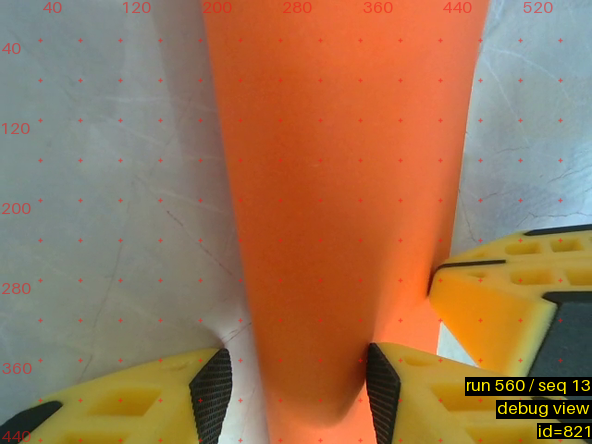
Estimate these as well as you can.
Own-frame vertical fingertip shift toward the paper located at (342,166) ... Up.
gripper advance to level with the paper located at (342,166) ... 1.0 centimetres.
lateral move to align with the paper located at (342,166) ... Right by 1.1 centimetres.
